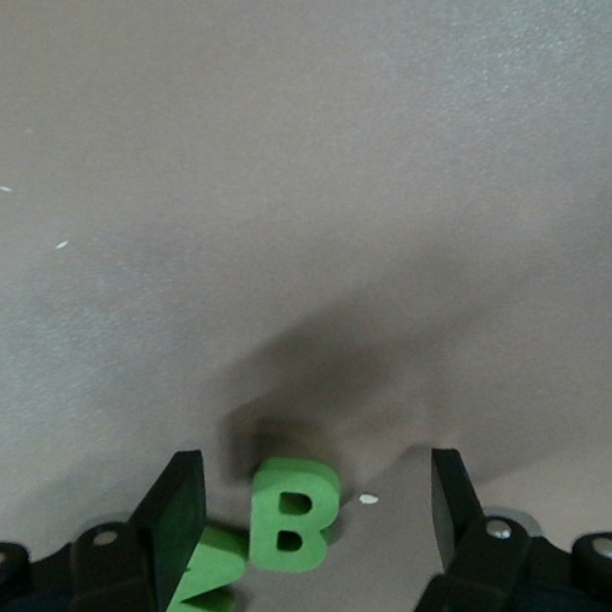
How far to the side of the end effector does the small green letter seen at (297, 491) lie in centimetres? -> Left 0.5 cm
